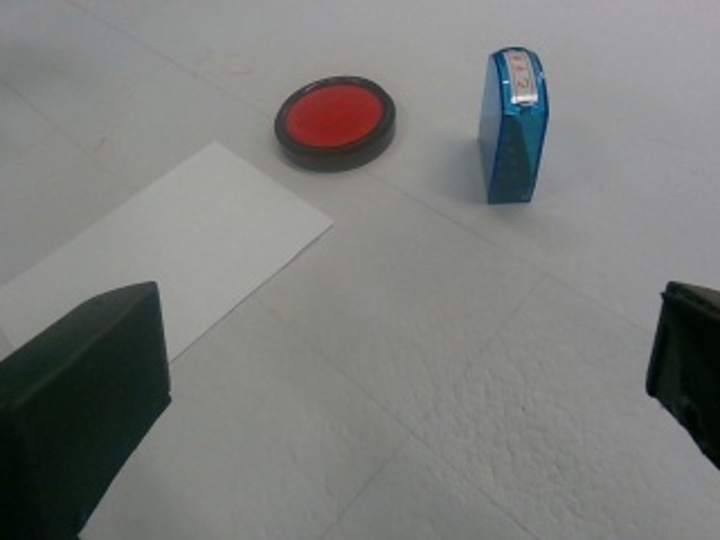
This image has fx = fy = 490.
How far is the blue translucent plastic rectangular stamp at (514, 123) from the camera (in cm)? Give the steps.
Physical span: about 6.9 cm
Edges: (514, 48), (514, 201)
Apparent span = 201 - 48 = 153 px
Distance = focal length * physical span / apparent span = 490 * 6.9 / 153 = 22.1 cm
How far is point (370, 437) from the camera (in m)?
0.184
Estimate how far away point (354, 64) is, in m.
0.326
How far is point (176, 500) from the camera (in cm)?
18.0
